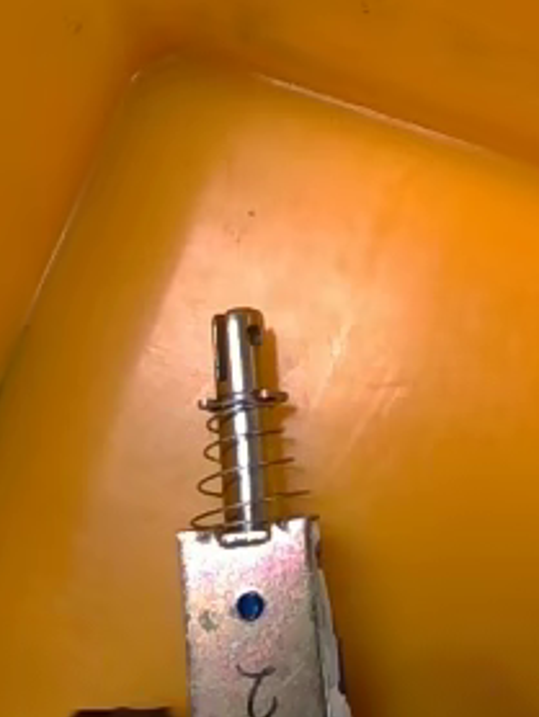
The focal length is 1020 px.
Measured from the camera, the surface at (29, 501) is 12 centimetres away.
The surface at (444, 707) is at a depth of 11 centimetres.
From the lens, the surface at (269, 112) is about 12 centimetres away.
Measured from the camera, the surface at (184, 290) is 12 centimetres away.
The camera depth at the surface at (261, 579) is 10 centimetres.
From the lens, the surface at (24, 76) is about 11 centimetres away.
